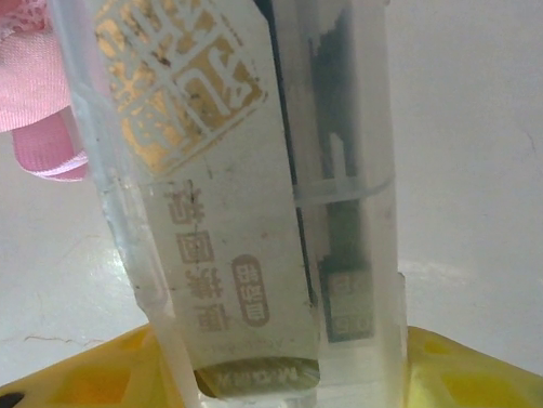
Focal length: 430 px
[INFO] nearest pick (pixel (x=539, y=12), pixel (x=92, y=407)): Pixel (x=92, y=407)
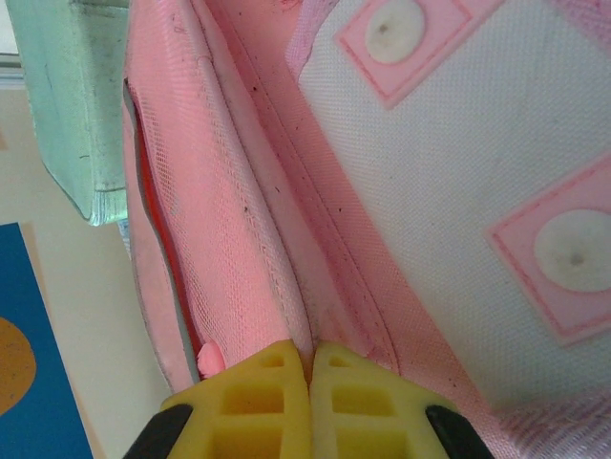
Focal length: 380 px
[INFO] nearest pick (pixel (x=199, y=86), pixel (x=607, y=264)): Pixel (x=607, y=264)
